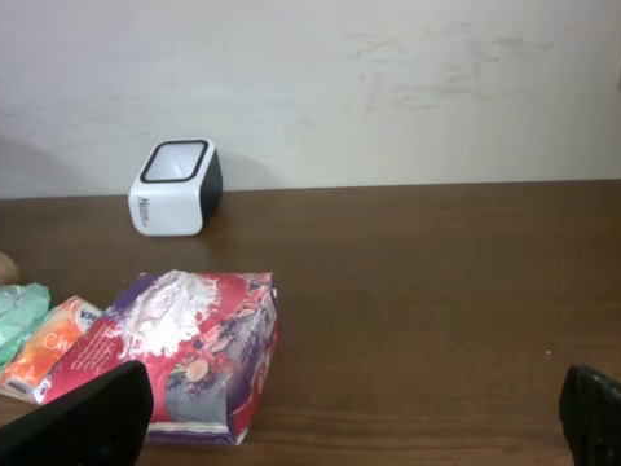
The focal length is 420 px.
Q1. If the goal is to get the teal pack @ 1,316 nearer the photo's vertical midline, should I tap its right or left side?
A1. left

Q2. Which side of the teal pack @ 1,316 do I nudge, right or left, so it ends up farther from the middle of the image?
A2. right

